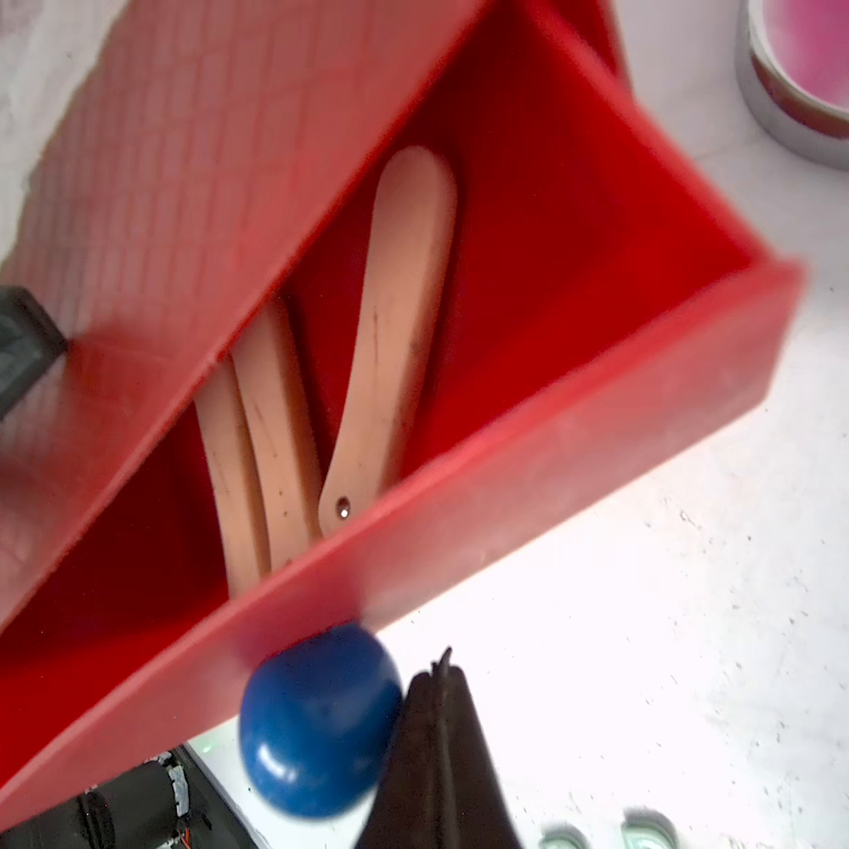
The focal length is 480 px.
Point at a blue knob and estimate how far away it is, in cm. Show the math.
Pixel: (319, 724)
Edge pixels: (246, 766), (401, 688)
Span in the image = sqrt((401 - 246)^2 + (766 - 688)^2) = 174 px
Actual span: about 3.0 cm
Depth = focal length * actual span / span in the image = 480 * 3.0 / 174 = 8.3 cm
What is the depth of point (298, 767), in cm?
8.0
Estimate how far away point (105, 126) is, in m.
0.088
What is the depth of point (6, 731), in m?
0.118
